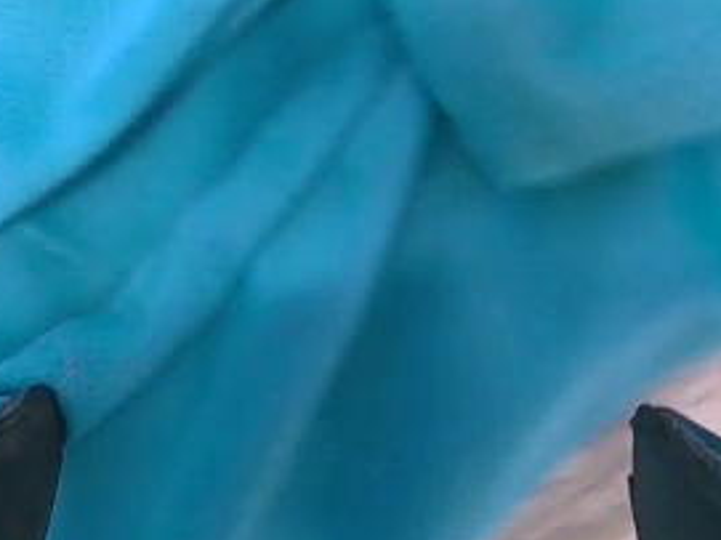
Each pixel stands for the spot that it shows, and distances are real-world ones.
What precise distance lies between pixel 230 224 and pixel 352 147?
24 millimetres

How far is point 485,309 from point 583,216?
2.4 centimetres

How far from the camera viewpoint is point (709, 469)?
0.114 meters

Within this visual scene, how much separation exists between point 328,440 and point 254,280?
3.2cm

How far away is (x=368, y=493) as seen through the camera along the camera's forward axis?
0.180m

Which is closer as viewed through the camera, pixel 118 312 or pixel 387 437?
pixel 118 312

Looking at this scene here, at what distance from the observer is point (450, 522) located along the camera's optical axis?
0.185 meters

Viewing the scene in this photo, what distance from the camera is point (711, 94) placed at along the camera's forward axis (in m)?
0.170

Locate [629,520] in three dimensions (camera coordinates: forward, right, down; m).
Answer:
(0.206, 0.054, 0.050)

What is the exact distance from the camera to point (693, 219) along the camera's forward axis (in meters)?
0.189

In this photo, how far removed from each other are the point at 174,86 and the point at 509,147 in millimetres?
55

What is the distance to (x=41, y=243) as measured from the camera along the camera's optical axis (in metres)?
0.154

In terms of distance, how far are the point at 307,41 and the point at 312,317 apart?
44 millimetres

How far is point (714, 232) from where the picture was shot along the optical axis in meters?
0.190

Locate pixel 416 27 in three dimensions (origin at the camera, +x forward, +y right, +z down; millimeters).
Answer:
(165, 9, -38)

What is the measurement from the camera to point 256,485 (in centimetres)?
16.7

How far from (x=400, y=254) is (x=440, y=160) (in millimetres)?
17

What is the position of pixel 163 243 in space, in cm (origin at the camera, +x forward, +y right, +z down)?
(16.1, -3.0, -0.4)

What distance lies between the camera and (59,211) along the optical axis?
155mm
